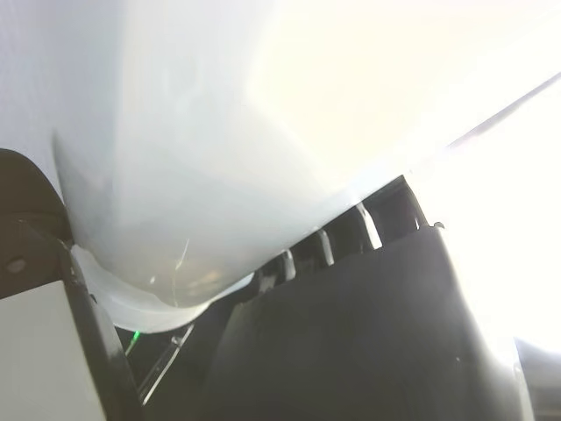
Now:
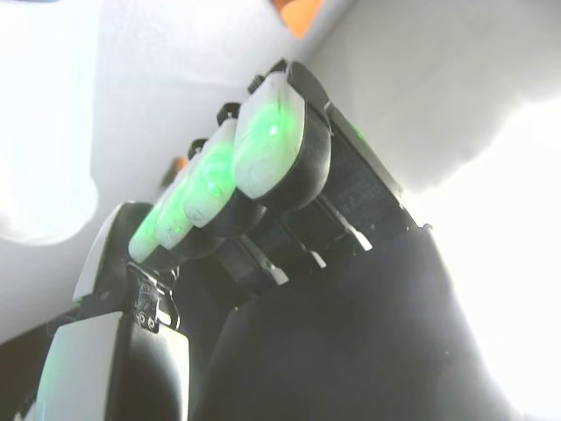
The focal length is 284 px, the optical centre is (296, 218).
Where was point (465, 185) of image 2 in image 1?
[524, 116]
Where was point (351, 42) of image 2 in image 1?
out of view
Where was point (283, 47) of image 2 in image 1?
out of view
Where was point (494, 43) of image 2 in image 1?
out of view
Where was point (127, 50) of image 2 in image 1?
out of view
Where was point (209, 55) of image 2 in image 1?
out of view
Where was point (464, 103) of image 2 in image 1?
out of view
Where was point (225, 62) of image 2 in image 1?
out of view
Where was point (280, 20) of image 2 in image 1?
out of view
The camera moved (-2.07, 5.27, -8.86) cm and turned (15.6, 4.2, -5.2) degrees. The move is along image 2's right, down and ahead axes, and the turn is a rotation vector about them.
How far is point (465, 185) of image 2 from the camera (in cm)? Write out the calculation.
Match in image 1: (524, 116)
Lens distortion: small
Corrected for the turn = (524, 116) rotated by (-15.6, -4.2, 5.2) degrees = (486, 218)
Disparity in y = 218 - 185 = 33 px
Pixels from centre = 218 - 218 = 0 px
Depth = (focal length * move down - pixels from centre * move ahead) / disparity = (284 * 5.27 - 0 * (-8.86)) / 33 = (1496.68 - 0) / 33 = 1496.68 / 33 = 45.4 cm
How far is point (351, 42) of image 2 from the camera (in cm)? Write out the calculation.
Match in image 1: out of view, so can't triangulate
Estimated depth ~ 40.9 cm
